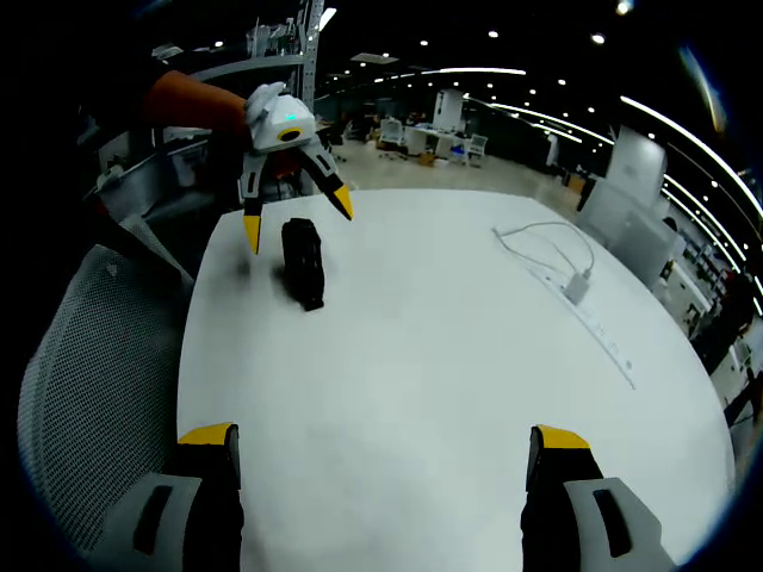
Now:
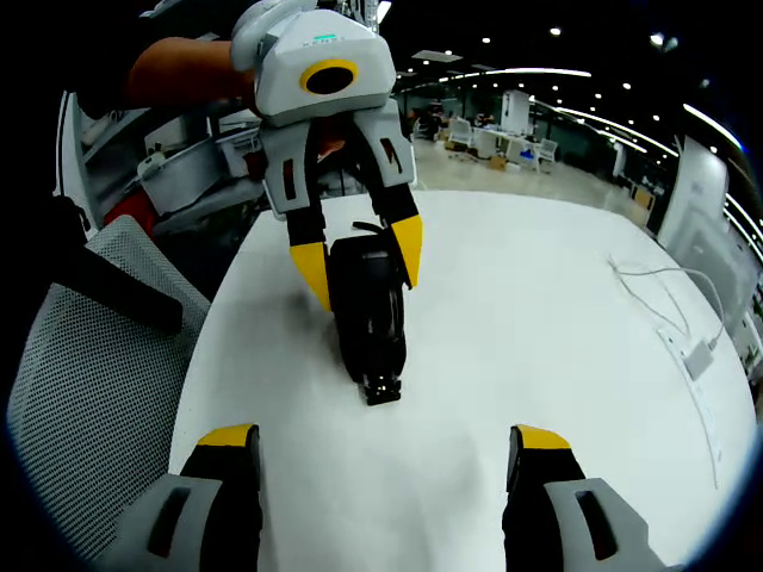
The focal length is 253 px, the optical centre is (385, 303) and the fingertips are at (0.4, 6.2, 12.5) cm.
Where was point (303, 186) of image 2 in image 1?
[257, 186]
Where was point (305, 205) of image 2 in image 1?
[255, 196]
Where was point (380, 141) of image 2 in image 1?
[316, 156]
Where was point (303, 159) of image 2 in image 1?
[260, 171]
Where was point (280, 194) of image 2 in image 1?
[245, 190]
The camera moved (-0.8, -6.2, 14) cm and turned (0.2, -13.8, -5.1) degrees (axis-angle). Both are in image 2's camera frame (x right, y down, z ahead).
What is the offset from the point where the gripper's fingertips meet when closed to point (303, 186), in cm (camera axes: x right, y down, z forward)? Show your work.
Same point in image 1: (257, 186)
Lens distortion: too large to triangulate
Estimated depth ≈ 14.0 cm
Right of the camera ≈ -5.1 cm
Down from the camera ≈ -7.3 cm
From the fingertips = (right, down, depth) - fingertips = (-5.1, -7.3, 14.0) - (0.4, 6.2, 12.5) = (-5.5, -13.5, 1.5) cm
If I closed now, would that point be between the fingertips? no
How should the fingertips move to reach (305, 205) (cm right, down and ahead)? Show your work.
Same point in image 1: (255, 196)
Lens distortion: too large to triangulate
Estimated depth ≈ 14.4 cm
Right of the camera ≈ -5.0 cm
Down from the camera ≈ -6.1 cm
From the fingertips = (right, down, depth) - fingertips = (-5.0, -6.1, 14.4) - (0.4, 6.2, 12.5) = (-5.4, -12.3, 1.9) cm
If I closed now, would that point be between the fingertips? no
